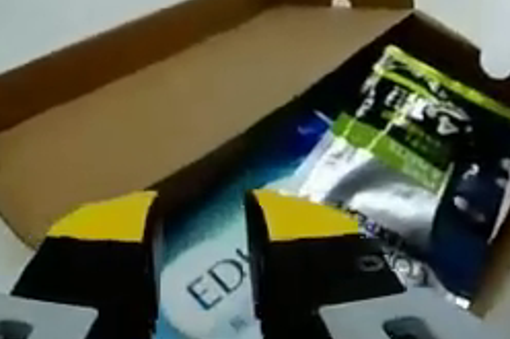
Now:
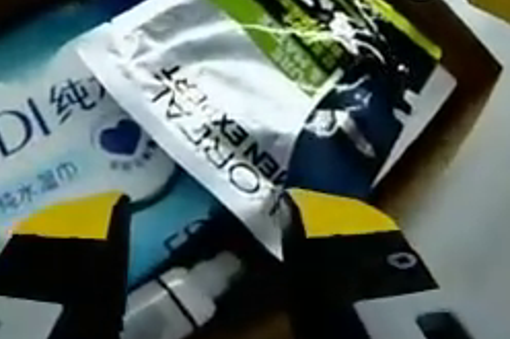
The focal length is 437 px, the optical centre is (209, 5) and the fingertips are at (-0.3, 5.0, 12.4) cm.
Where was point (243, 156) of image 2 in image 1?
[399, 250]
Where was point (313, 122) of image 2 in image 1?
[440, 211]
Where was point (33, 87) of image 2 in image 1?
[238, 239]
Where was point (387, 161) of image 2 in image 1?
[497, 221]
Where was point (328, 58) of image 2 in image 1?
[441, 157]
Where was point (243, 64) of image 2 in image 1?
[384, 185]
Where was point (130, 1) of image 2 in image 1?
[295, 159]
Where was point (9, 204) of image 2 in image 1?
[241, 324]
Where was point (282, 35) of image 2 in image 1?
[406, 152]
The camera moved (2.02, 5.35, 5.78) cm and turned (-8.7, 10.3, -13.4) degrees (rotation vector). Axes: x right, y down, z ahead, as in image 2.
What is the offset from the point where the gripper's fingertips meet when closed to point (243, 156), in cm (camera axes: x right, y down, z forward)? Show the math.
Match in image 1: (399, 250)
Lens distortion: too large to triangulate
Estimated depth: about 14.5 cm
Right of the camera: about 1.2 cm
Down from the camera: about 5.2 cm
Offset = (right, down, depth) - fingertips = (1.2, 5.2, 14.5) - (-0.3, 5.0, 12.4) = (1.5, 0.2, 2.1) cm
Is that point where the fingertips would close? no
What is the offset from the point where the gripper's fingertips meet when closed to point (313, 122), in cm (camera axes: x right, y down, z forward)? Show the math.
Match in image 1: (440, 211)
Lens distortion: too large to triangulate
Estimated depth: about 16.4 cm
Right of the camera: about 4.1 cm
Down from the camera: about 4.6 cm
Offset = (right, down, depth) - fingertips = (4.1, 4.6, 16.4) - (-0.3, 5.0, 12.4) = (4.4, -0.4, 4.0) cm
Is that point where the fingertips would close? no
